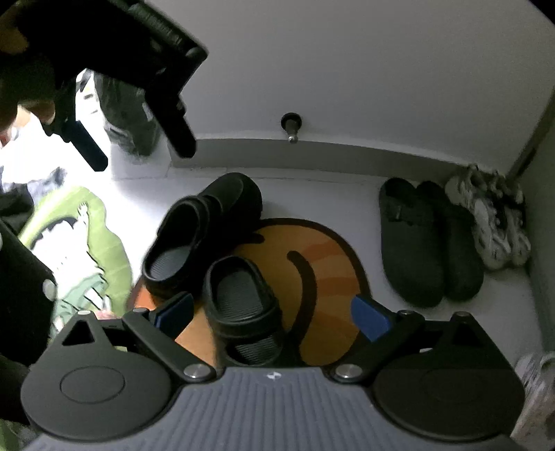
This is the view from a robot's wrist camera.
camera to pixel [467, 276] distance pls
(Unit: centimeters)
Around 37.4 centimeters.
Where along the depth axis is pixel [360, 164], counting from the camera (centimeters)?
Around 49.0 centimeters.
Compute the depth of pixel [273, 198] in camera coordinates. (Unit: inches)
Around 20.3 inches.
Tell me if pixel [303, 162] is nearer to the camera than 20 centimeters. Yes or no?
No.
